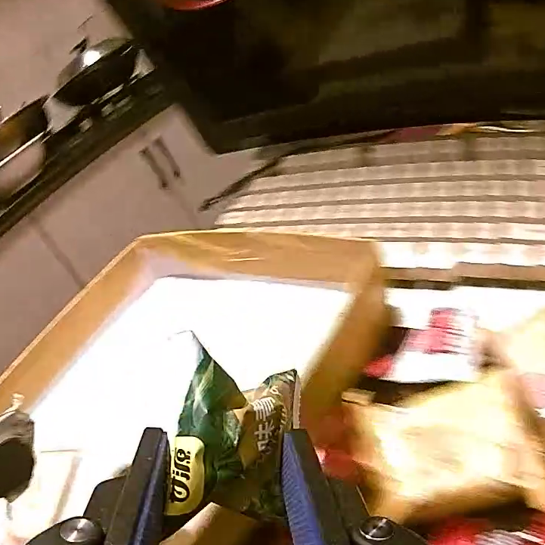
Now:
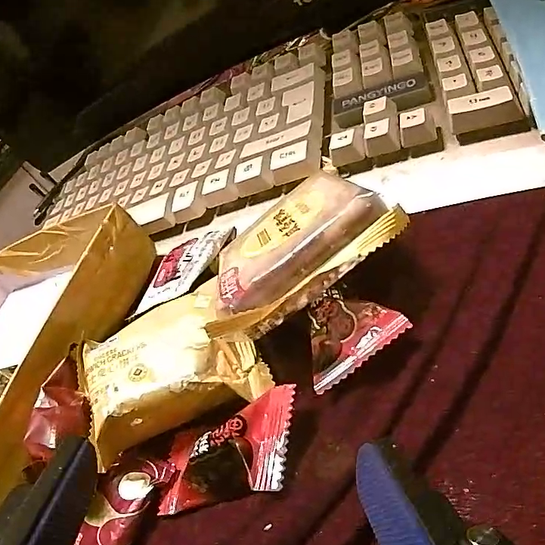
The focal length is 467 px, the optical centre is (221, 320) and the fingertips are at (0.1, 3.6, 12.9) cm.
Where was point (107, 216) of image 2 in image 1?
[368, 253]
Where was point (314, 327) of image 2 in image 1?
out of view
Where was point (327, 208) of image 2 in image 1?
out of view
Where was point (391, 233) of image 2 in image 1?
out of view
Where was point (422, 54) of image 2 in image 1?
out of view
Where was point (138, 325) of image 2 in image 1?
[436, 403]
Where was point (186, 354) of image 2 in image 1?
[494, 452]
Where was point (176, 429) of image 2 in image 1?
[454, 517]
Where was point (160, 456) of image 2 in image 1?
[433, 539]
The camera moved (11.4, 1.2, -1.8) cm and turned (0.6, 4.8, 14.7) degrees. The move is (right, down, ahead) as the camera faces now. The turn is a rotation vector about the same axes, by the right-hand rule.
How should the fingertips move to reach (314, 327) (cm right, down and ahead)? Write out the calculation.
Match in image 1: out of view, so can't triangulate
Estimated depth ≈ 16.0 cm
Right of the camera = (x - centre x) · depth / focal length = (314 - 221) · 16.0 / 467 = 3.2 cm
Down from the camera = (y - centre y) · depth / focal length = (327 - 320) · 16.0 / 467 = 0.2 cm
From the fingertips = (right, down, depth) - fingertips = (3.2, 0.2, 16.0) - (0.1, 3.6, 12.9) = (3.1, -3.4, 3.1) cm
Between the fingers? no
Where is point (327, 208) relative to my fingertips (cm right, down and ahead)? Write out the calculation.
Match in image 1: out of view, so can't triangulate
Estimated depth ≈ 16.0 cm
Right of the camera ≈ 3.8 cm
Down from the camera ≈ -4.0 cm
From the fingertips = (right, down, depth) - fingertips = (3.8, -4.0, 16.0) - (0.1, 3.6, 12.9) = (3.7, -7.6, 3.1) cm
Between the fingers? no
